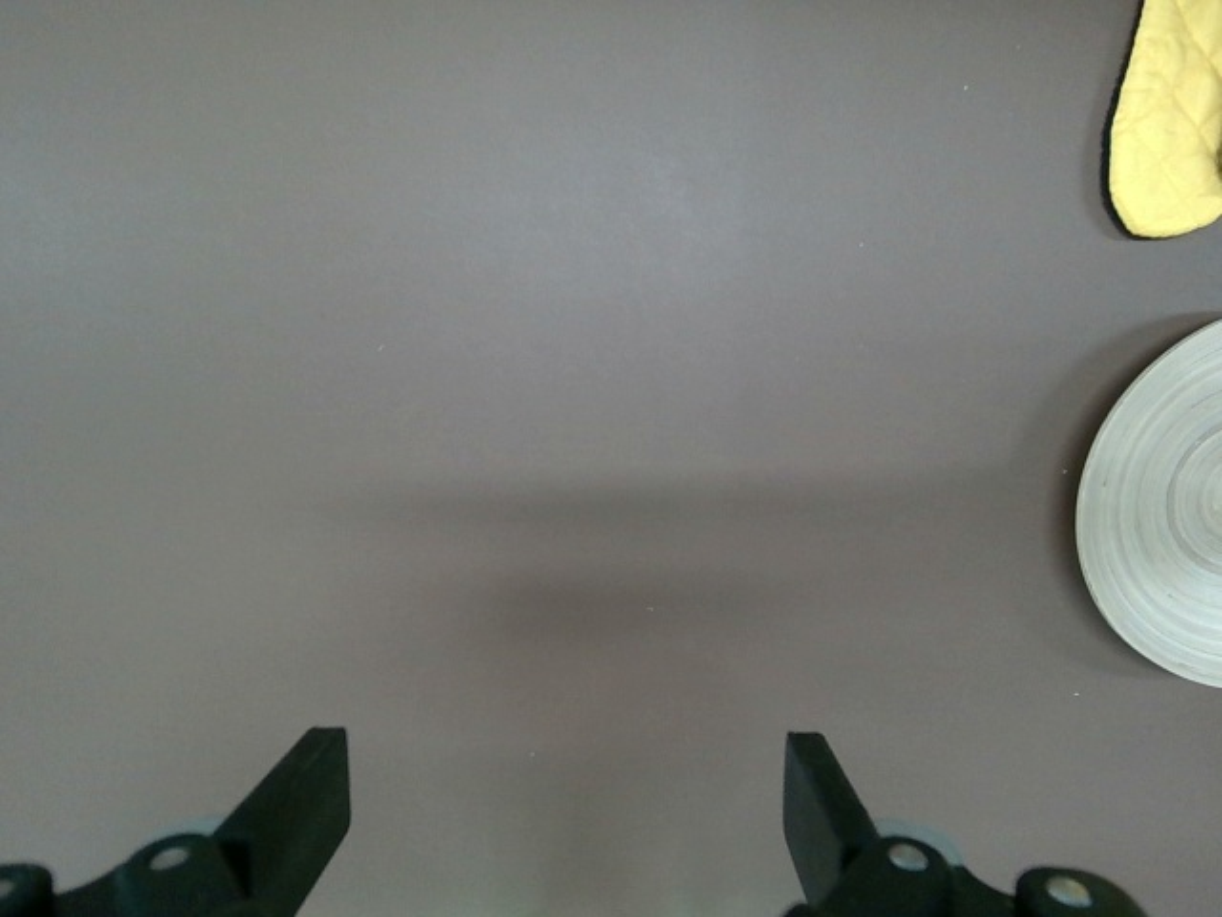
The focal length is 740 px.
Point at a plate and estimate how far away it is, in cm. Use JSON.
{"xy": [1152, 478], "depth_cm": 56.3}
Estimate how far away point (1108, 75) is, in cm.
52.3
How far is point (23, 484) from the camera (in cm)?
58.4
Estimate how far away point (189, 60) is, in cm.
52.7
